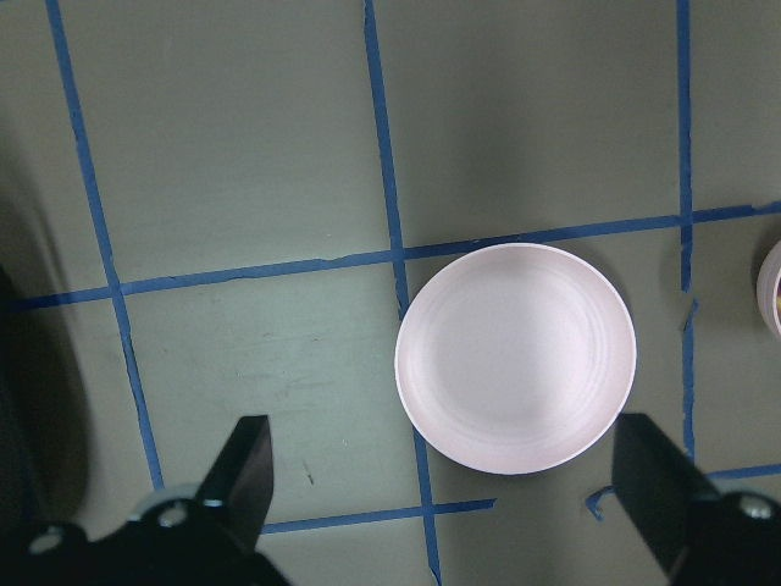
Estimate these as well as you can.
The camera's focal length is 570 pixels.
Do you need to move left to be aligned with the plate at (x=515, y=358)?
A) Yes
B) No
B)
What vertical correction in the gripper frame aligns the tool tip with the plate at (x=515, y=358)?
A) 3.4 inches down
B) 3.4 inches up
A)
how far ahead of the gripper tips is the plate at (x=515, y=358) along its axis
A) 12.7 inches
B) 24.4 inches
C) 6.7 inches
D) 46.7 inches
A)
